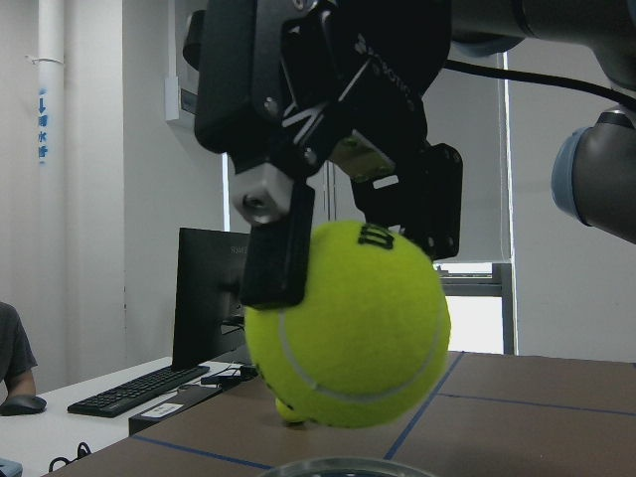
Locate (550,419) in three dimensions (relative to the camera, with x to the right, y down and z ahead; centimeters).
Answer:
(38.4, 29.7, 76.1)

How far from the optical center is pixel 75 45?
245.0 centimetres

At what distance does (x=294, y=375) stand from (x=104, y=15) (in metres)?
2.781

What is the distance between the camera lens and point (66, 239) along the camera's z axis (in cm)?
240.2

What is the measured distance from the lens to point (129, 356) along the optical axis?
7.489ft

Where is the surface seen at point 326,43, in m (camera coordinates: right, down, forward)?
(0.003, -0.069, 0.162)

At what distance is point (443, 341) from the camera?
145 mm

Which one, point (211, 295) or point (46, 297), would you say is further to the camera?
point (46, 297)

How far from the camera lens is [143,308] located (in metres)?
2.379

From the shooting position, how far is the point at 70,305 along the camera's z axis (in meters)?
2.401

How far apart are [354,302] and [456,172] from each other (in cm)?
12.0

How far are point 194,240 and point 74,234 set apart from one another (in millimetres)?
1680

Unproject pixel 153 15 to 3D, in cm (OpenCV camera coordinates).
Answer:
(-91.8, -125.6, 256.8)

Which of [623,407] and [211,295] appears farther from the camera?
[211,295]

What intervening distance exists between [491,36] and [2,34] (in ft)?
9.686

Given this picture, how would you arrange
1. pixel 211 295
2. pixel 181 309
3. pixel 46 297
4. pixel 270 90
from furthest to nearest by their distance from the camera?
1. pixel 46 297
2. pixel 211 295
3. pixel 181 309
4. pixel 270 90

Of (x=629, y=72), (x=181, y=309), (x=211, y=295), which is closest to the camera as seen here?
(x=629, y=72)

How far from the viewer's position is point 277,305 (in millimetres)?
138

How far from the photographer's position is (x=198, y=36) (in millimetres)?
230

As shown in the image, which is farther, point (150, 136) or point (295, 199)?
point (150, 136)

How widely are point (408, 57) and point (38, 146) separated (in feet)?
8.593

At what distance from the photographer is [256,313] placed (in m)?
0.145

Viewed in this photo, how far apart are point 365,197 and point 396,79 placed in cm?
5.3
